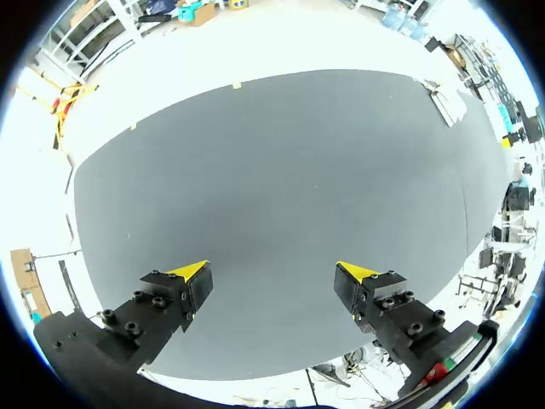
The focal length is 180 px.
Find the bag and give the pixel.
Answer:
(446, 103)

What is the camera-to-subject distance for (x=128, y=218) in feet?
1.002

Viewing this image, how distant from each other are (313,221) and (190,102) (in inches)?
14.18

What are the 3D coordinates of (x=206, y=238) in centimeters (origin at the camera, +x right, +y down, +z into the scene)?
(-12.0, 6.4, 30.9)

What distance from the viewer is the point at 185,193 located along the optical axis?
313 mm

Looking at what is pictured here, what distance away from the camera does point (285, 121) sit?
327mm

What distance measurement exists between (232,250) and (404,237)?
36.8 centimetres

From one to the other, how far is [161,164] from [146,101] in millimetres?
196

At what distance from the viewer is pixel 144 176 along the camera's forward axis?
312 millimetres

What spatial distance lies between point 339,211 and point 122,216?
467 millimetres

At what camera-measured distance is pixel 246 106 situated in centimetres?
32.7

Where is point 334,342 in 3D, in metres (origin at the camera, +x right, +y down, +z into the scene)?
(0.140, 0.316, 0.299)

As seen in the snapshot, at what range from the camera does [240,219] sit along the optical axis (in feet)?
1.027

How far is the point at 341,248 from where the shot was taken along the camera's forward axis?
314mm

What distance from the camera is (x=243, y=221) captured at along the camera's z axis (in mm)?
313
